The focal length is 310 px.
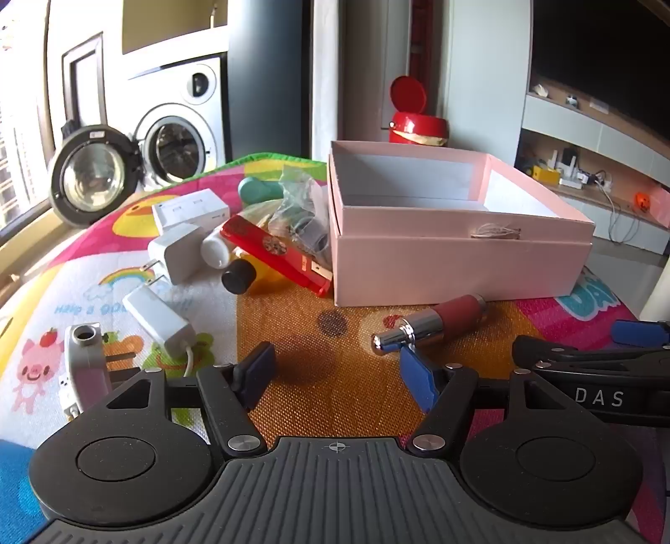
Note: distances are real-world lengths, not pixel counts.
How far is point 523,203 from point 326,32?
1040mm

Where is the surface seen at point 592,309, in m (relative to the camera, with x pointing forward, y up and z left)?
(0.197, -0.028, -0.217)

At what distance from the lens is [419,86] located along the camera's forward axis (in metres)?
1.176

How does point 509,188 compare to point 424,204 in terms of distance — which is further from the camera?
point 424,204

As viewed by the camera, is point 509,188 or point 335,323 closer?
point 335,323

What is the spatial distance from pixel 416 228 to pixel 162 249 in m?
0.167

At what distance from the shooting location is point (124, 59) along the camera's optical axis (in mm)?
978

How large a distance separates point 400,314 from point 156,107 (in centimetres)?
145.5

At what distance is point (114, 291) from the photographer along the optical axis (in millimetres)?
198

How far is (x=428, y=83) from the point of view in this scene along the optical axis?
1.415 meters

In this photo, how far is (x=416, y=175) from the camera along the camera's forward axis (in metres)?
0.342

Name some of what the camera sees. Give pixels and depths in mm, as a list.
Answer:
- black-capped bottle (238,275): 195 mm
- red case (272,250): 199 mm
- washing machine (180,138): 1252 mm

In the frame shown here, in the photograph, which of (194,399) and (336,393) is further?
(336,393)

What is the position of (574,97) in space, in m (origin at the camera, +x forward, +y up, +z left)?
(1.211, 1.054, -1.411)

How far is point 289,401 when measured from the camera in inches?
5.61

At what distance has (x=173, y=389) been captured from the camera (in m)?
0.085

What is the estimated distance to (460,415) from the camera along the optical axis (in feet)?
0.221

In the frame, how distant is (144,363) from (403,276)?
163mm
